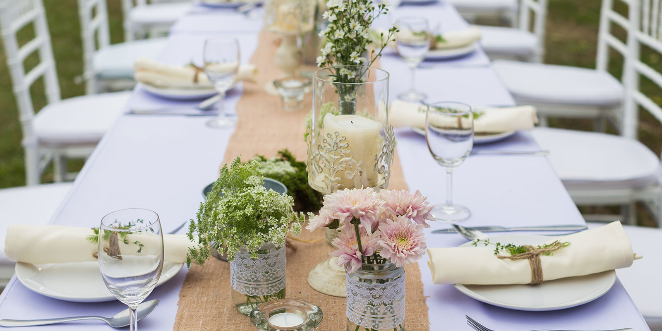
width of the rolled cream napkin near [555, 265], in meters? 0.052 meters, roughly.
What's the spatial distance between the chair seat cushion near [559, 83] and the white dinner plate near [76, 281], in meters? Looks like 1.866 meters.
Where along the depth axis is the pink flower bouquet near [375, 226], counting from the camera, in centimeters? 112.9 centimeters, roughly.
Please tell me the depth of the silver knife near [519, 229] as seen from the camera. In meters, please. Somewhere near 1.450 meters.
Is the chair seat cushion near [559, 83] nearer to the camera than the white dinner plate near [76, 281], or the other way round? The white dinner plate is nearer.
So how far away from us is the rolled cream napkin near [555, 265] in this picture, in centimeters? It's 128.3 centimeters away.
